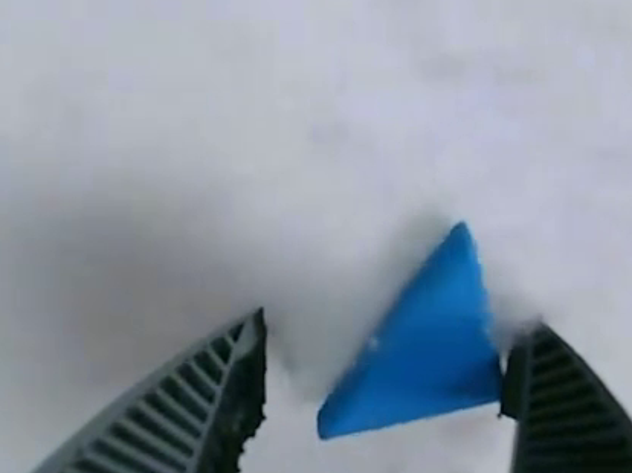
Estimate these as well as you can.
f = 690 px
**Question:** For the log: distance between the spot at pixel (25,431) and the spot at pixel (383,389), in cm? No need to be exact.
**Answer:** 7 cm

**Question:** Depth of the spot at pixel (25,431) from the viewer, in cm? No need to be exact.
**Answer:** 13 cm

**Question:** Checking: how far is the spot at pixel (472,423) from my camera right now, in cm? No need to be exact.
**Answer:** 14 cm

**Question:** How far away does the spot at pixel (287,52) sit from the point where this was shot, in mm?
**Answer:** 97 mm

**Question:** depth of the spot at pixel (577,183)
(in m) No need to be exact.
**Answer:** 0.11 m

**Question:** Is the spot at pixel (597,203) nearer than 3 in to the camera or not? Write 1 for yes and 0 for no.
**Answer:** 0

